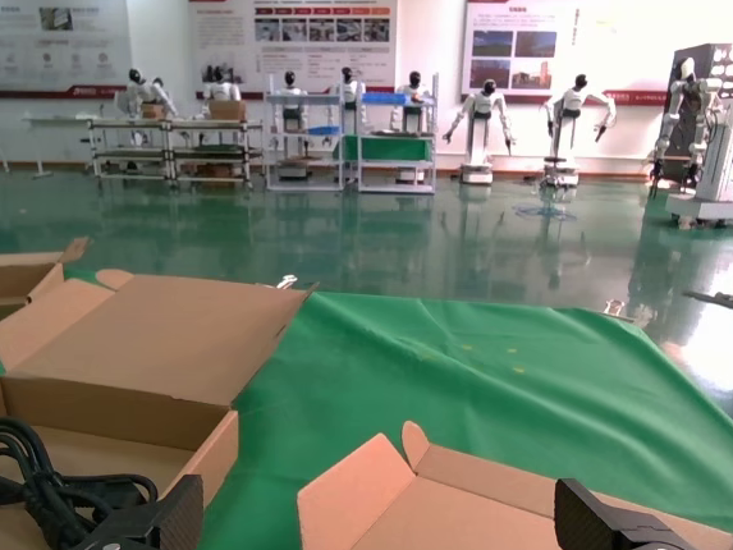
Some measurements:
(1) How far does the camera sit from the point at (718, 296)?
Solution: roughly 275.9cm
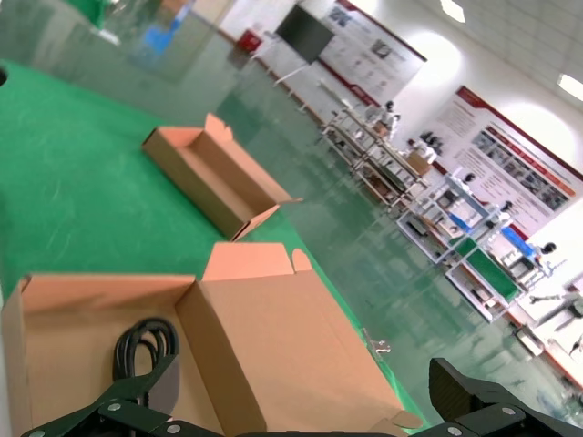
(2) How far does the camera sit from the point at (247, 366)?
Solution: roughly 37.3cm
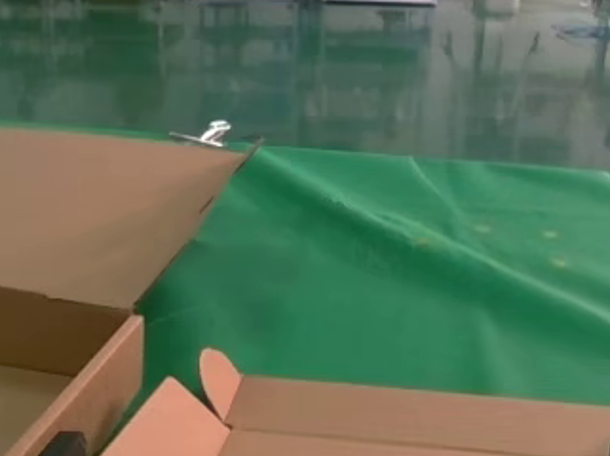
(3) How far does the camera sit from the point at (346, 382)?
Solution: roughly 46.5cm
